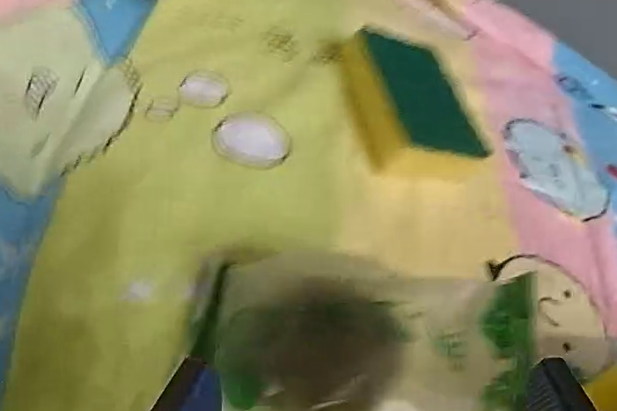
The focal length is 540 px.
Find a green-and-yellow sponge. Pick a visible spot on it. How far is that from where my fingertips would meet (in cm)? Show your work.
Where the fingertips would meet: pixel (376, 365), depth: about 13.1 cm
Green-and-yellow sponge: pixel (415, 125), depth: about 27.9 cm
Ahead = object depth - fingertip depth = 27.9 - 13.1 = 14.8 cm
Right of the fingertips: about 2.0 cm
Down from the fingertips: about -8.6 cm
Total distance = sqrt(ahead^2 + right^2 + down^2) = sqrt(14.8^2 + 2.0^2 + (-8.6)^2) = 17.2 cm
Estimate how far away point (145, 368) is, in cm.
16.9
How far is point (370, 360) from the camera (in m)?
0.155
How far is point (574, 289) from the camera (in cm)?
32.4
